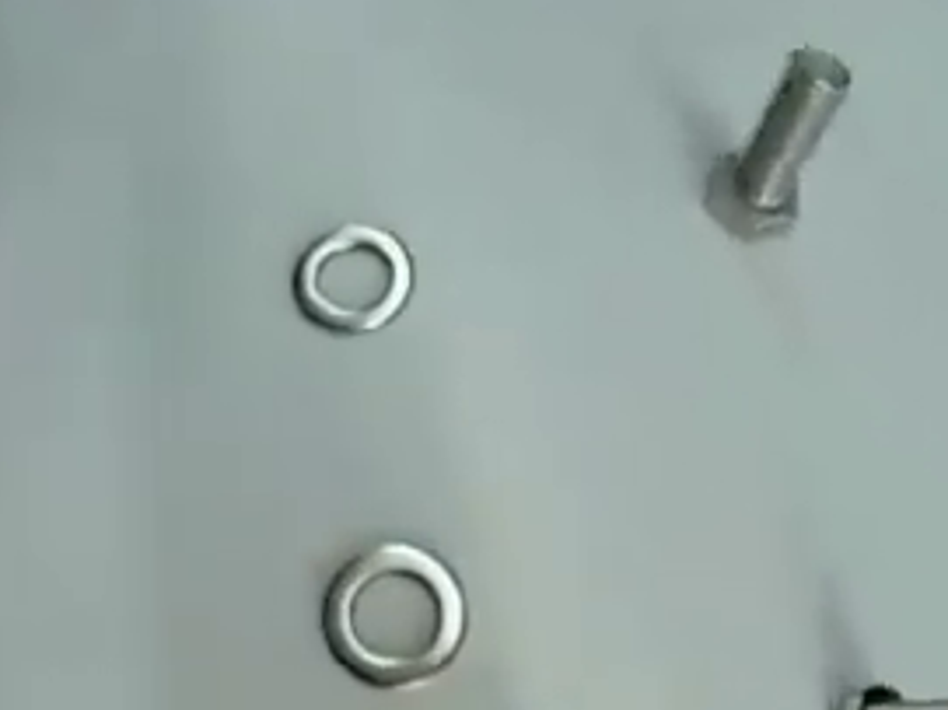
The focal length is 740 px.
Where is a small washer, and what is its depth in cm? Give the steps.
Pixel: (358, 239)
Edges: (295, 278), (411, 278)
Span in pixels = 411 - 295 = 116 px
Physical span ≈ 3.3 cm
Depth = focal length * physical span / span in pixels = 740 * 3.3 / 116 = 21.1 cm
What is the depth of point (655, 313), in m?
0.202
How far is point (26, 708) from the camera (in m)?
0.173
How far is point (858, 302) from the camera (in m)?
0.203
